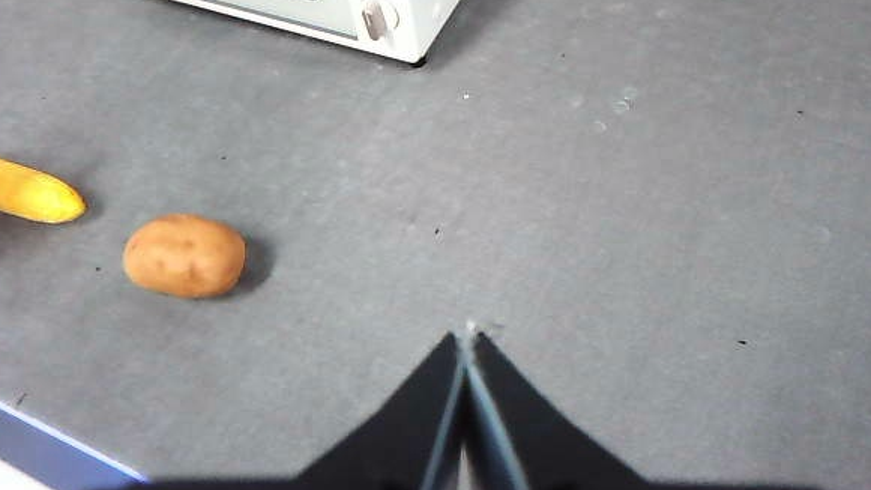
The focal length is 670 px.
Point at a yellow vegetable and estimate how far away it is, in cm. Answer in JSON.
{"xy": [27, 193], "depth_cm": 56.3}
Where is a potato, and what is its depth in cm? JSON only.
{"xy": [183, 256], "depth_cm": 50.0}
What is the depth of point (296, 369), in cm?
50.1
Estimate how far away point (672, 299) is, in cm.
51.9
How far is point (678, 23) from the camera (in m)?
0.699
